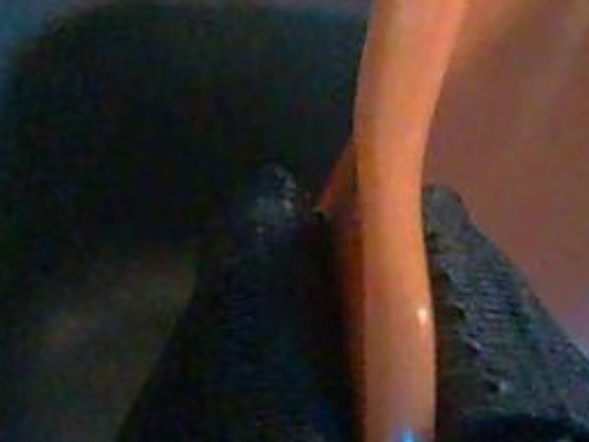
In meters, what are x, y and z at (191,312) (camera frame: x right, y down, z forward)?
(-0.008, 0.007, 0.072)

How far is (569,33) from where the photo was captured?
0.455ft

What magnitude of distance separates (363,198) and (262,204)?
1.1cm

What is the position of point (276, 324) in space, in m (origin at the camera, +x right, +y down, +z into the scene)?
(-0.001, 0.007, 0.069)

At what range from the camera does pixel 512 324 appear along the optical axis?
6.9 cm

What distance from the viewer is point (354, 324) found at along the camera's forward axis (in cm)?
7.1

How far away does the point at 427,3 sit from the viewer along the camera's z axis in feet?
0.276

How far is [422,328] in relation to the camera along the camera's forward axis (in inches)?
2.70

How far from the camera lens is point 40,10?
33.6 centimetres

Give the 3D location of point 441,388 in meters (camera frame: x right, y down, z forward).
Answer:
(0.010, 0.012, 0.067)

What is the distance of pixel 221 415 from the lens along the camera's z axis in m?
0.064

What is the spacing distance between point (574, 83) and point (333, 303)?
84 millimetres

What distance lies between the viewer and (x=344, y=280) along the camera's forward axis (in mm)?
75

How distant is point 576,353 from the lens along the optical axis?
0.069 metres
